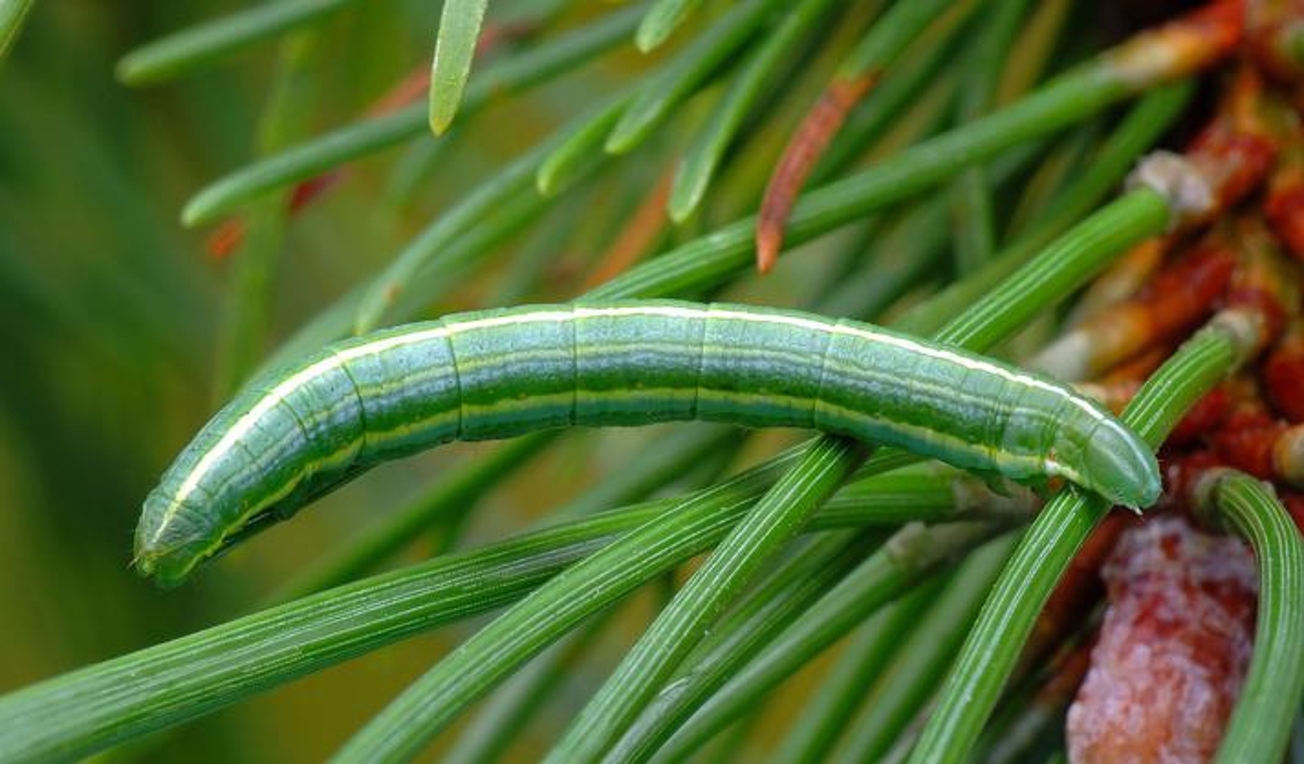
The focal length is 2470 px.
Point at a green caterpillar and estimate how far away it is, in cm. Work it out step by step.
Position in the image: (619, 389)
Edges: (180, 455), (1132, 433)
Span in the image = sqrt((1132 - 180)**2 + (455 - 433)**2) = 952 px
True span ~ 2.7 cm
Depth = focal length * true span / span in the image = 2470 * 2.7 / 952 = 7.0 cm
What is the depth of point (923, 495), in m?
0.07
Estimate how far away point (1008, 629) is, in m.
0.06
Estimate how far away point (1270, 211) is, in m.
0.08
